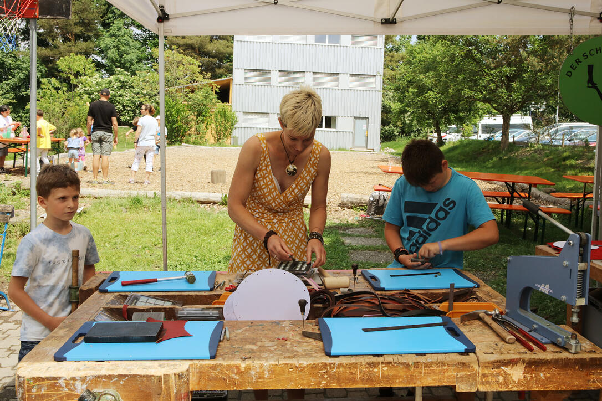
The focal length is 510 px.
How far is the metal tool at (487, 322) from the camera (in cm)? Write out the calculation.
Edges: (461, 315), (515, 340)
Actual size across the line of sight ≈ 21.1 cm
Apparent size = sqrt((515 - 461)^2 + (340 - 315)^2) = 60 px
Distance from the camera = focal length * actual size / apparent size = 510 * 21.1 / 60 = 179.3 cm
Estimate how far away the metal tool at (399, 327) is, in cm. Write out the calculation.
Edges: (362, 330), (446, 324)
Actual size across the line of sight ≈ 27.9 cm
Apparent size = sqrt((446 - 362)^2 + (330 - 324)^2) = 84 px
Distance from the camera = focal length * actual size / apparent size = 510 * 27.9 / 84 = 169.4 cm
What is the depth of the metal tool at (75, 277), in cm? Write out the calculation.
Edges: (74, 249), (74, 311)
Actual size across the line of sight ≈ 28.9 cm
Apparent size = 311 - 249 = 62 px
Distance from the camera = focal length * actual size / apparent size = 510 * 28.9 / 62 = 237.7 cm
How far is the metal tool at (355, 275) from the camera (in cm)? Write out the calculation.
Edges: (354, 263), (354, 287)
Actual size across the line of sight ≈ 12.0 cm
Apparent size = 287 - 263 = 24 px
Distance from the camera = focal length * actual size / apparent size = 510 * 12.0 / 24 = 255.0 cm
